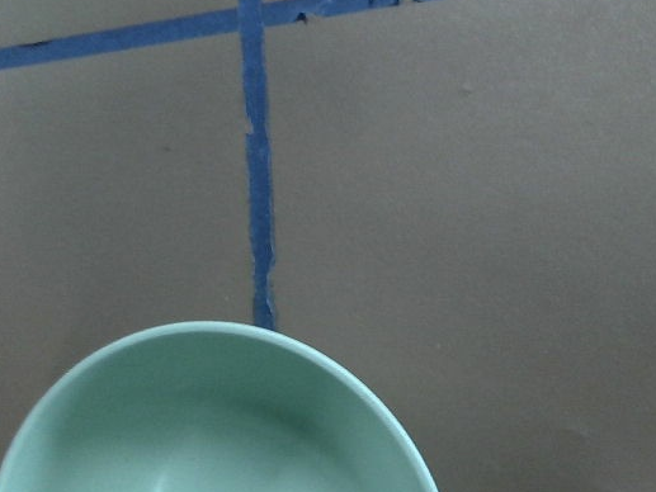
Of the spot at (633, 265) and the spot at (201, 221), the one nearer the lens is the spot at (633, 265).
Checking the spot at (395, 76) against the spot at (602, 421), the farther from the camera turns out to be the spot at (395, 76).
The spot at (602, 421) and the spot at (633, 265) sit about 54 millimetres from each other.
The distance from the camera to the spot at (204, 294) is 227 millimetres.
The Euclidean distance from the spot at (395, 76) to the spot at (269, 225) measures 74 millimetres.
